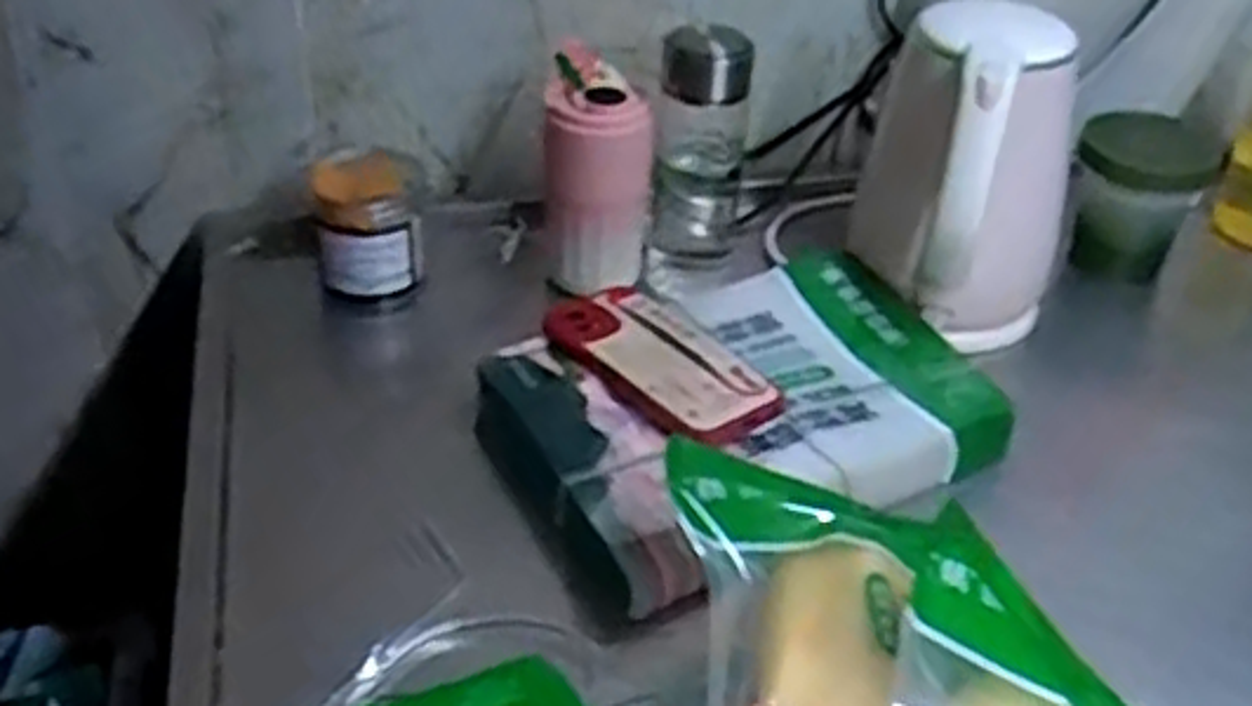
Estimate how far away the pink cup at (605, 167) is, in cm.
96.6
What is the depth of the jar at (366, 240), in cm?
96.5
